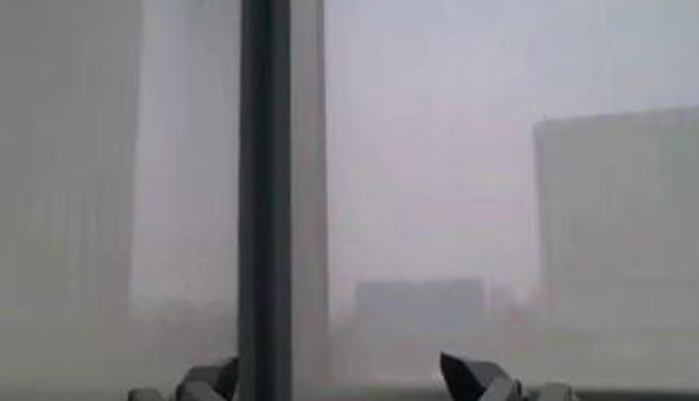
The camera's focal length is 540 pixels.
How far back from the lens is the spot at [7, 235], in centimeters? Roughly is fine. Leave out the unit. 82
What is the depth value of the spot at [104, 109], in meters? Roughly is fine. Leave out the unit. 0.84
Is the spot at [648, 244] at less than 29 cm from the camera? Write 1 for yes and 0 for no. 0
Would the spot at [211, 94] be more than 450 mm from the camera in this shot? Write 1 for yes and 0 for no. 1
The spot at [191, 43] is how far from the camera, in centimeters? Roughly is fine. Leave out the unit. 85
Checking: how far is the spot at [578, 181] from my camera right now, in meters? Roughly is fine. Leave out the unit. 0.72
